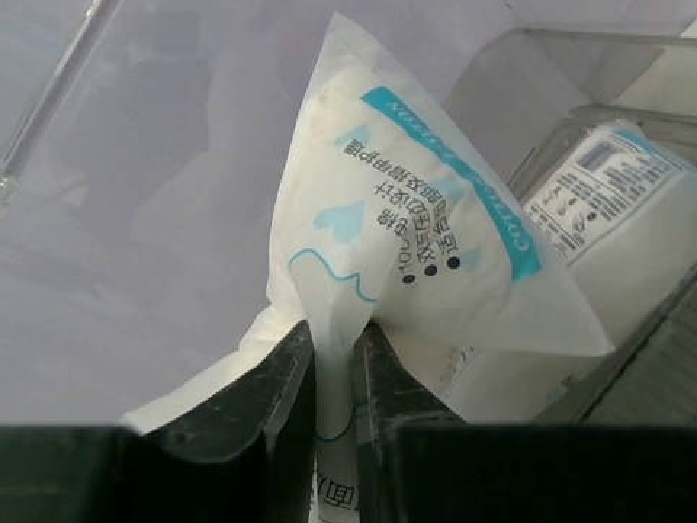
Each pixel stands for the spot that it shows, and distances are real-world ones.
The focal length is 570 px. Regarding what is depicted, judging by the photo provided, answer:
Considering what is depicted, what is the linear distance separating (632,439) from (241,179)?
0.321 meters

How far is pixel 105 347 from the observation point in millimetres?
397

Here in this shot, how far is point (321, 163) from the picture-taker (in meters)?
0.140

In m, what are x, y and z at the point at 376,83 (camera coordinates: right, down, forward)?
(0.007, -0.045, 0.145)

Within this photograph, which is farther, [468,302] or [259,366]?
[468,302]

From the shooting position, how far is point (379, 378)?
10.1cm

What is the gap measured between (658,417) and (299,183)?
13.2 cm

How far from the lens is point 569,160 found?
0.216 meters

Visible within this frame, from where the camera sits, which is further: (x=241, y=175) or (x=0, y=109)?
(x=0, y=109)

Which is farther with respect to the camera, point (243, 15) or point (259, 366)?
point (243, 15)

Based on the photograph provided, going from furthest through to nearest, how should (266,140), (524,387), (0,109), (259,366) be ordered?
(0,109)
(266,140)
(524,387)
(259,366)

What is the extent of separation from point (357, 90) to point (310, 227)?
37 mm

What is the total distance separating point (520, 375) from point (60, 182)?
0.961 feet

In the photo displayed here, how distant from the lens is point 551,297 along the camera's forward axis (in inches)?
5.51

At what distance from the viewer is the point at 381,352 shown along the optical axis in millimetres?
117

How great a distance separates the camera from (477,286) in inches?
5.40

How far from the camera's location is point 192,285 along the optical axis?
368 mm

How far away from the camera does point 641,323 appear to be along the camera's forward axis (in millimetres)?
166

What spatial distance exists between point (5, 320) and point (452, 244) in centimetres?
36.8

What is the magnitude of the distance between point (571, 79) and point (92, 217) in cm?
28.8

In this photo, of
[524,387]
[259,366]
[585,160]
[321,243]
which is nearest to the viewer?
[259,366]

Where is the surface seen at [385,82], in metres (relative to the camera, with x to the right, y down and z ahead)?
(0.009, -0.046, 0.145)

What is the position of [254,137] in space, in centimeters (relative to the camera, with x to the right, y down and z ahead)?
(-5.4, -7.1, 32.9)
